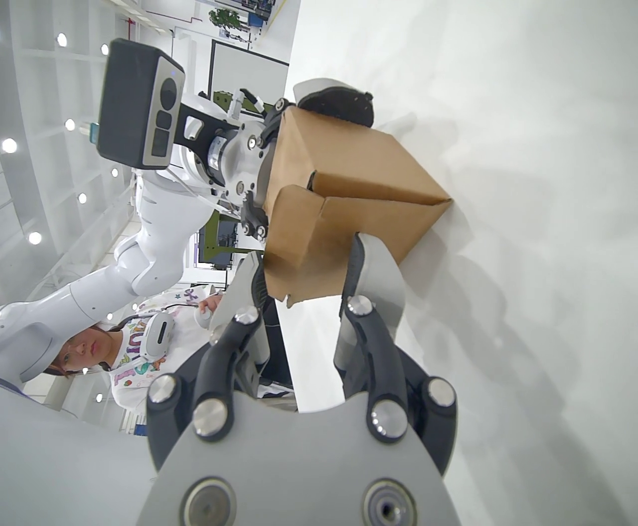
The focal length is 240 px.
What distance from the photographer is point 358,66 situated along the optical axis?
0.23 m

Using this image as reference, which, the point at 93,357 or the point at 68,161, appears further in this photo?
the point at 68,161

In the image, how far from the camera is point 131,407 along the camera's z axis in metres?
0.70

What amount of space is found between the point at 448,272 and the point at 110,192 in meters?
7.34

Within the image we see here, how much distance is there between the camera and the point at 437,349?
135 millimetres

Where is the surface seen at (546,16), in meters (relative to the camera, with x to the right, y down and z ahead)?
(0.102, -0.103, 0.088)

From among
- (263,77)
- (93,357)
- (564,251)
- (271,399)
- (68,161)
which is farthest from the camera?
(68,161)

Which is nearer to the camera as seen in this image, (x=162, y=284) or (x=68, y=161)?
(x=162, y=284)

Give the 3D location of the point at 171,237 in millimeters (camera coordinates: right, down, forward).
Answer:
(-231, -21, 378)

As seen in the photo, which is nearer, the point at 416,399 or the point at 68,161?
the point at 416,399

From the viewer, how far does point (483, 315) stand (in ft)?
0.37

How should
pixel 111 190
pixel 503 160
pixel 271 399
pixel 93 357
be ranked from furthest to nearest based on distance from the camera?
1. pixel 111 190
2. pixel 271 399
3. pixel 93 357
4. pixel 503 160

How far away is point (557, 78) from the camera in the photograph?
86 mm

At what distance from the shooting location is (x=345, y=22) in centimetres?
25.3

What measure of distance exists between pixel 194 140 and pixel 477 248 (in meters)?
0.22

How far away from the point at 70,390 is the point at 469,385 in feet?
19.09

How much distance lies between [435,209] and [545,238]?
5.1cm

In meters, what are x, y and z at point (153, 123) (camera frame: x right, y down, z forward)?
(-0.096, -0.076, 0.136)

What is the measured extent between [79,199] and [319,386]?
6382 mm

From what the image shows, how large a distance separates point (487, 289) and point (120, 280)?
0.54 m

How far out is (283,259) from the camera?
0.432 feet

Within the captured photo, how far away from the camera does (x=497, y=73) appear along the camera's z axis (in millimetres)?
110

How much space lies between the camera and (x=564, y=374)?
0.08m
